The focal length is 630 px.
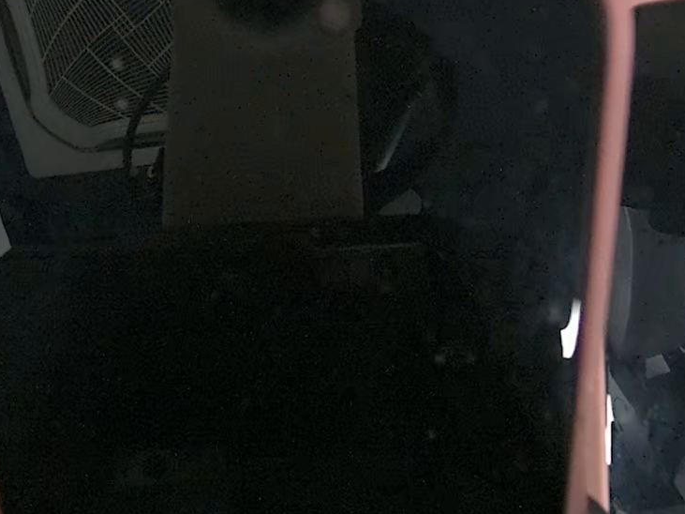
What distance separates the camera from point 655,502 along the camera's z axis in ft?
0.614

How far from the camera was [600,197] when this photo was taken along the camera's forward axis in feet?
0.250

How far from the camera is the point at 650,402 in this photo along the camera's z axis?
0.177 m

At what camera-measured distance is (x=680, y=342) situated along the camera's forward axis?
6.82 inches
